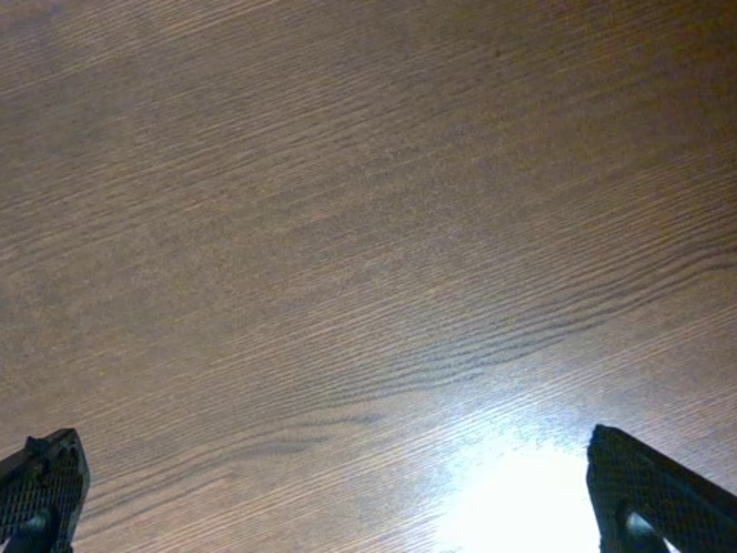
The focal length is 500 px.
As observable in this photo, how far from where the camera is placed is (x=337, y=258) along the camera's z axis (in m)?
0.322

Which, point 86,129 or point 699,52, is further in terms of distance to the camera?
point 699,52

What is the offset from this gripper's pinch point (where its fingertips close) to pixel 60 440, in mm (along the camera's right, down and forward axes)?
(-48, -5, -9)

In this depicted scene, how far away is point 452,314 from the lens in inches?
13.12

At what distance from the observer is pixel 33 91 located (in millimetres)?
295

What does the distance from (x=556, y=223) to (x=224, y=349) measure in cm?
23.5

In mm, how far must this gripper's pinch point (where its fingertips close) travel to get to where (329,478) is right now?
244

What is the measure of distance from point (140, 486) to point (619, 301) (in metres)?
0.336

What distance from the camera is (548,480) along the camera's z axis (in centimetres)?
34.1

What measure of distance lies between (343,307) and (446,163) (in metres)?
0.117

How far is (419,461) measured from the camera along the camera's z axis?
0.328 m

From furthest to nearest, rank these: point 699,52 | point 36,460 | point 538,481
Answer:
point 699,52 > point 538,481 > point 36,460

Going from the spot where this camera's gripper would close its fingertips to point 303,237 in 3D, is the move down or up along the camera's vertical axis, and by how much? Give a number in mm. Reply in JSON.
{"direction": "up", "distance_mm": 60}

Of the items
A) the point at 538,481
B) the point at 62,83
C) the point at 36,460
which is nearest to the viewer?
the point at 36,460

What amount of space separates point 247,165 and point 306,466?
0.645 feet

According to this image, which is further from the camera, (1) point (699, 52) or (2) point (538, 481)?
(1) point (699, 52)

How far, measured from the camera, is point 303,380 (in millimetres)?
317

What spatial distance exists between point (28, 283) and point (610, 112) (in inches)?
15.71

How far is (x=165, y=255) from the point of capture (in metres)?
0.305

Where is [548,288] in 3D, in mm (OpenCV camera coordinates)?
(120, 8, 344)

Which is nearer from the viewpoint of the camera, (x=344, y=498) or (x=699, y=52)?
(x=344, y=498)

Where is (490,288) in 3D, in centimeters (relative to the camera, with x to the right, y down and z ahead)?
(8.0, 0.8, 33.8)

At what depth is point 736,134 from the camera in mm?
368

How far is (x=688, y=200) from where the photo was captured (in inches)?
14.22

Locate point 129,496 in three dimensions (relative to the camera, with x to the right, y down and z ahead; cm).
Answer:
(-15.0, 13.8, 29.9)

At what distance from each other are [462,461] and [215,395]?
166 mm

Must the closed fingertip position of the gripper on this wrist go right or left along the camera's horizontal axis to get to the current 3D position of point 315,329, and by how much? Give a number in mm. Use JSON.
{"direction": "left", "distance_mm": 26}
